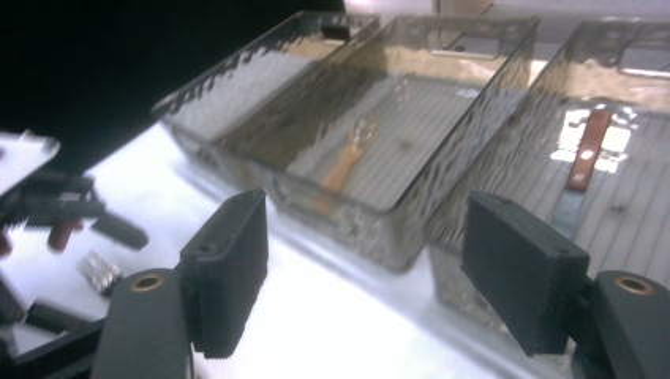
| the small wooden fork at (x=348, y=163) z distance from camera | 35.7 cm |
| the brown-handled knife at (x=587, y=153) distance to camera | 27.5 cm |
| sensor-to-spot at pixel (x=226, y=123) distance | 47.8 cm |
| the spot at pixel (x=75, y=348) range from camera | 5.8 cm |
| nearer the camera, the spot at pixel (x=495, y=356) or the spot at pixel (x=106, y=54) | The spot at pixel (x=495, y=356) |
